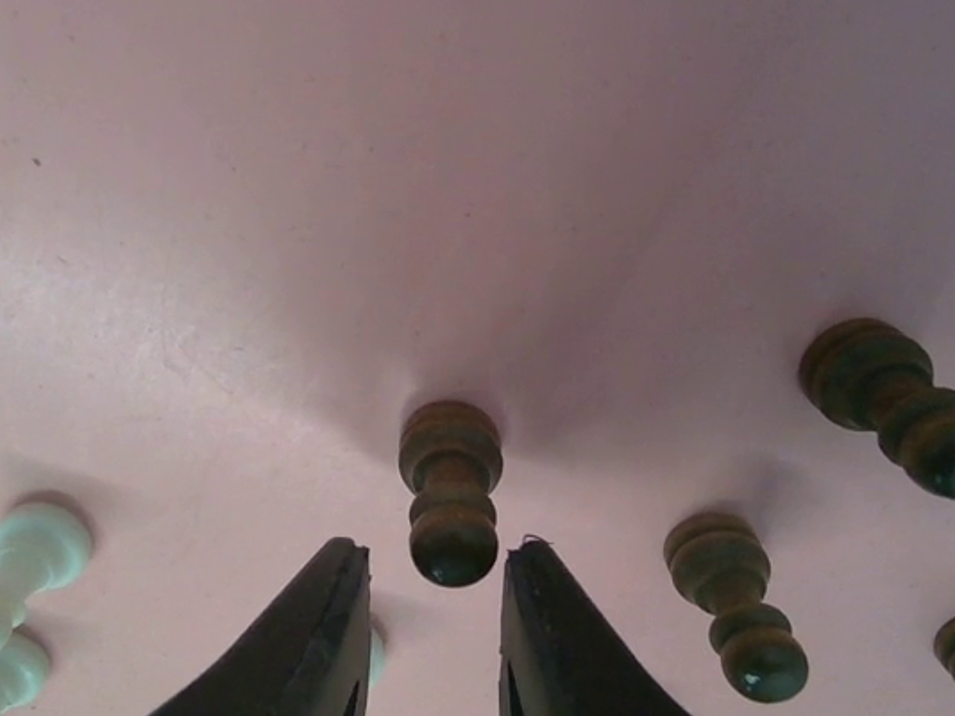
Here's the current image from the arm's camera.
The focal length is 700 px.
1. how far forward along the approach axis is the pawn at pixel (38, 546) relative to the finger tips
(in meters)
About 0.014 m, forward only.
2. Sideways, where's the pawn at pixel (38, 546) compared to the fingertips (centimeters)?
About 6.6 cm to the left, I think.
